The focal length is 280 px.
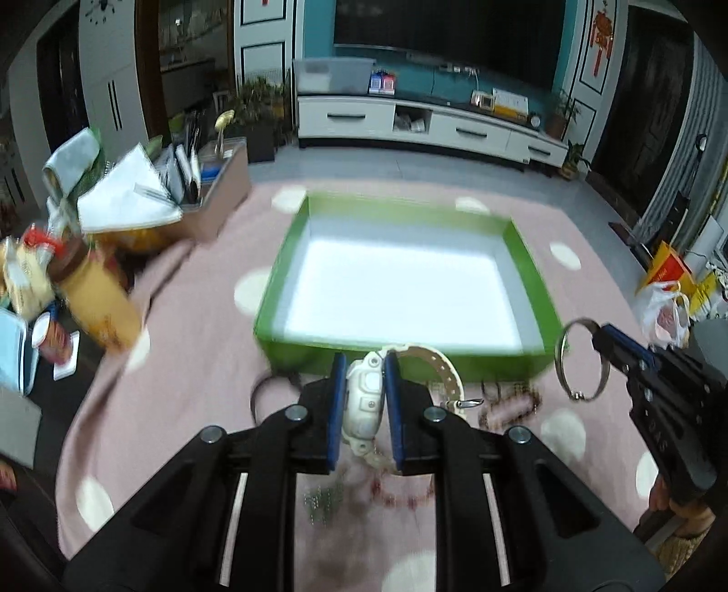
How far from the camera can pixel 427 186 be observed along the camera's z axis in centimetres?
50.9

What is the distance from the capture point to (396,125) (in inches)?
63.05

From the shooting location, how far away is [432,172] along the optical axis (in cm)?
157.0

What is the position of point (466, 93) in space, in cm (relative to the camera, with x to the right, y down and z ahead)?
(75.6, -143.9, 159.2)

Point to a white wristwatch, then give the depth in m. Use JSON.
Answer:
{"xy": [364, 401], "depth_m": 0.100}

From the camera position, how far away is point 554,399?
0.242 m

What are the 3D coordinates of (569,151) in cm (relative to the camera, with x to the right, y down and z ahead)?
(181.8, -121.0, 174.7)

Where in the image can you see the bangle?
(567, 337)

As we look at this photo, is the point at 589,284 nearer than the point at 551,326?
No

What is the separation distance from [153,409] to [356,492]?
21.2 centimetres

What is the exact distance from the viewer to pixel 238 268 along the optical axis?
13.35 inches

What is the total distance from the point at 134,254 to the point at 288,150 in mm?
1602

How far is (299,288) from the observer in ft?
1.059

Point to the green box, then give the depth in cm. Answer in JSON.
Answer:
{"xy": [291, 237], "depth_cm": 28.9}

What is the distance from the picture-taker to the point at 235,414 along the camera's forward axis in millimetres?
220

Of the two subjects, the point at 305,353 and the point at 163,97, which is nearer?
the point at 305,353

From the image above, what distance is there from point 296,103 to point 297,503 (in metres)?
1.854

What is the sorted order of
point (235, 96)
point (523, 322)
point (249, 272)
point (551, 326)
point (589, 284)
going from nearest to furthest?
point (551, 326) < point (523, 322) < point (249, 272) < point (589, 284) < point (235, 96)

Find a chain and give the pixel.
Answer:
(510, 408)

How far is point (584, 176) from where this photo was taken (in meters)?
2.021

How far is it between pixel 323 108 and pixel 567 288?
1646mm
